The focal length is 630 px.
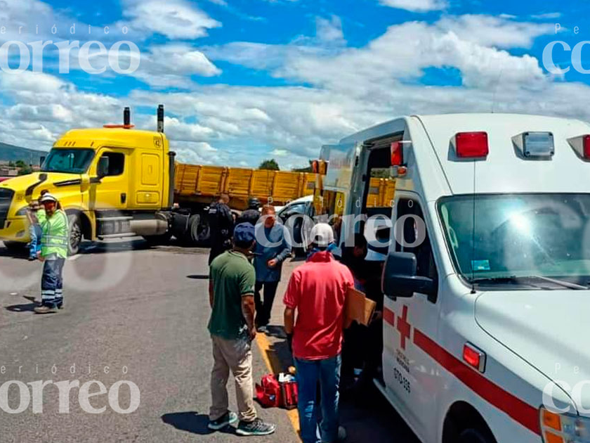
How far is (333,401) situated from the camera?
4605 mm

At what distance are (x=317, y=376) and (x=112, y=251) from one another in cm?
1571

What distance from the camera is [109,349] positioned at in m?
7.63

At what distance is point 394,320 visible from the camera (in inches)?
182

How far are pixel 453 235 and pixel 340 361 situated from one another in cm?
132

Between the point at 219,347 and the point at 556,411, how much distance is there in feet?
10.4

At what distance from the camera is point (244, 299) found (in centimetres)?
498

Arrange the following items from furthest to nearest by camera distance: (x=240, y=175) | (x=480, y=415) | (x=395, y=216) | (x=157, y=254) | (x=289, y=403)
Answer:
(x=240, y=175), (x=157, y=254), (x=289, y=403), (x=395, y=216), (x=480, y=415)

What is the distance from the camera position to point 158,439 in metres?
5.00

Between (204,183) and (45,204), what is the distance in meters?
13.0

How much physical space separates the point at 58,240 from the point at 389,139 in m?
6.07

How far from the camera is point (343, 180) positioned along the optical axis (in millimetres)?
6754

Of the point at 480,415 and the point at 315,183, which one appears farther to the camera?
the point at 315,183

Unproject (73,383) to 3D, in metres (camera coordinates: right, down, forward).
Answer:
(-2.16, 1.58, 6.33)

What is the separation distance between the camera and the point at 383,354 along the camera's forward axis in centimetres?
502

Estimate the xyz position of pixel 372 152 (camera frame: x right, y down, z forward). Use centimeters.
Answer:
(79, -69, 634)

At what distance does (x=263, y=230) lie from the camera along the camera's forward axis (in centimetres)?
850

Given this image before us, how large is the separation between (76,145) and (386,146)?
14.3 m

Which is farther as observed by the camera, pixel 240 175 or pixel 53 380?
pixel 240 175

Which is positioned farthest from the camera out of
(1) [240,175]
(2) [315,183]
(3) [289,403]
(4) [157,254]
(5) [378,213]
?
(1) [240,175]

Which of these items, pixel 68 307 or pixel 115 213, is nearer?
pixel 68 307

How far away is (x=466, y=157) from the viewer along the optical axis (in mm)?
4243

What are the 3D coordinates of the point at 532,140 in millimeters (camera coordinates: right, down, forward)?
(1626, -557, 4226)
